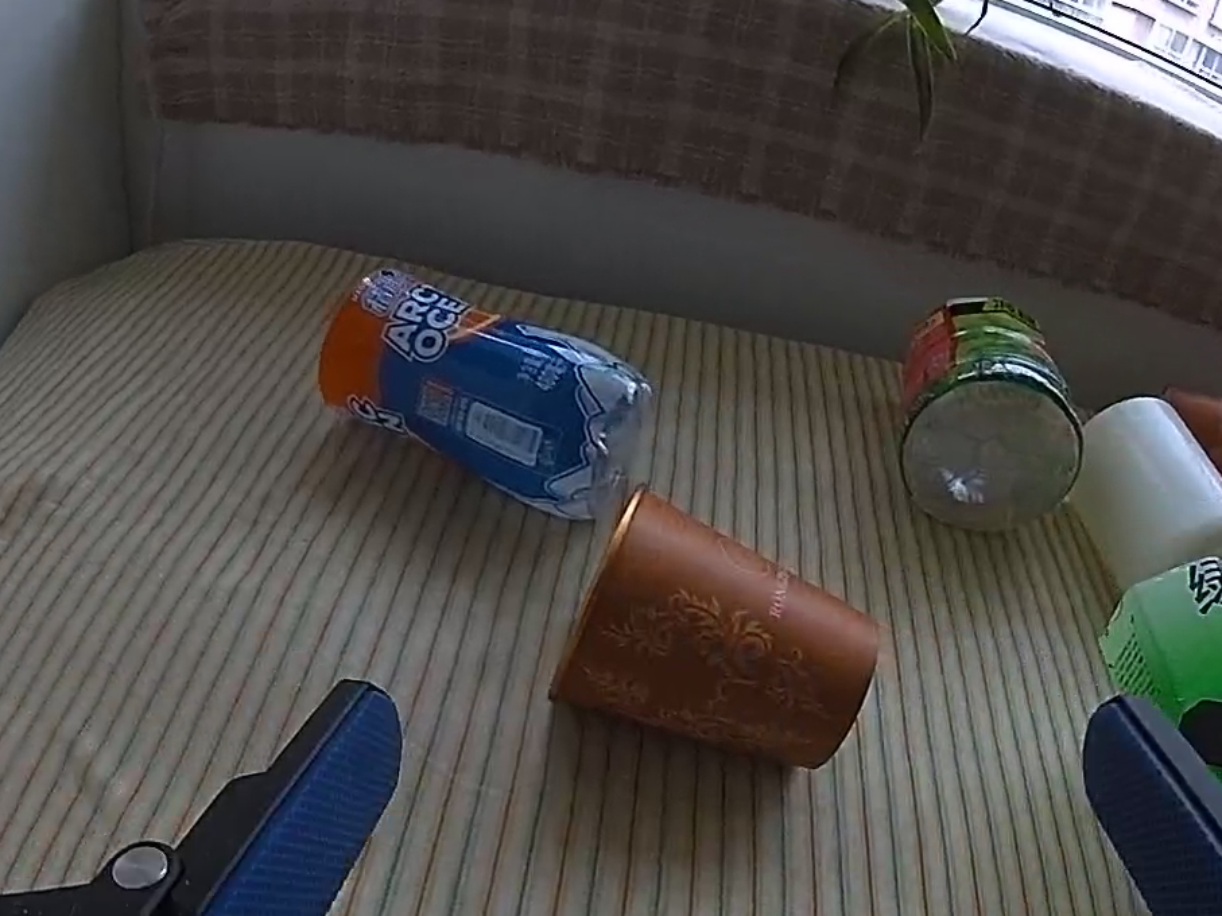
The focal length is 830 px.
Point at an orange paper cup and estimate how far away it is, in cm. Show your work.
Pixel: (721, 653)
Opposite edges: (686, 738), (763, 557)
Span in the image = √((763 − 686)² + (738 − 557)²) = 197 px
Actual span ≈ 5.7 cm
Depth = focal length × actual span / span in the image = 830 × 5.7 / 197 = 24.0 cm
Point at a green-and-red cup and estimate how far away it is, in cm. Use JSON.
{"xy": [978, 416], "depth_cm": 34.1}
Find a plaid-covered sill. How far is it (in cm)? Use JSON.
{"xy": [732, 65], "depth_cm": 41.7}
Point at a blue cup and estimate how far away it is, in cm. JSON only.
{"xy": [489, 411], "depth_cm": 28.6}
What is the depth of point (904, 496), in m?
0.385
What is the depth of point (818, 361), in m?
0.461
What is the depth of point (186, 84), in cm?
39.1
